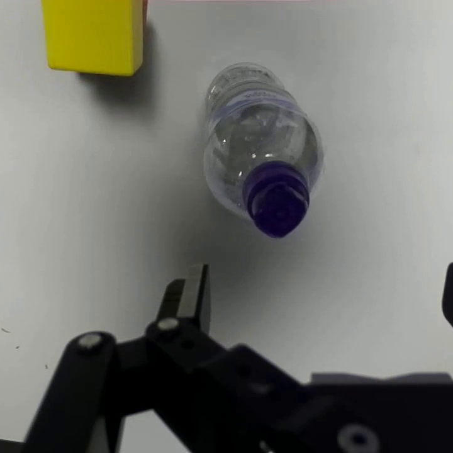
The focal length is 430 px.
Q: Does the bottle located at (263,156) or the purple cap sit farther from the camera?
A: the bottle
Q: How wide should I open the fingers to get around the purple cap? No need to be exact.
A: 0.03 meters
